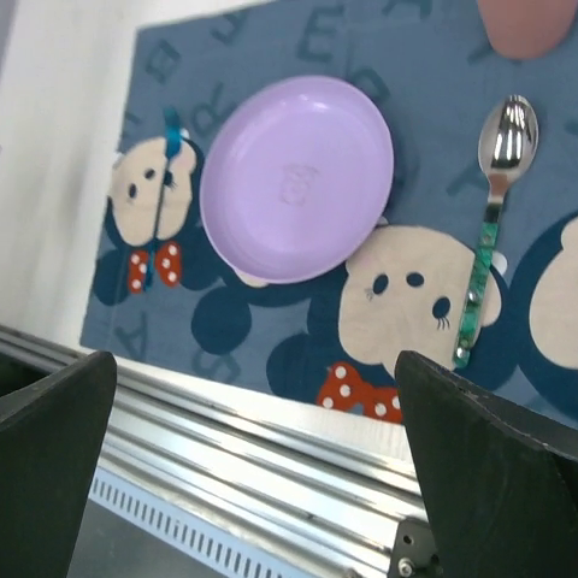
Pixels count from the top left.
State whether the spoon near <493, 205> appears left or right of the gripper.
Right
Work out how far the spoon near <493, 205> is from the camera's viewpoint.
About 372 mm
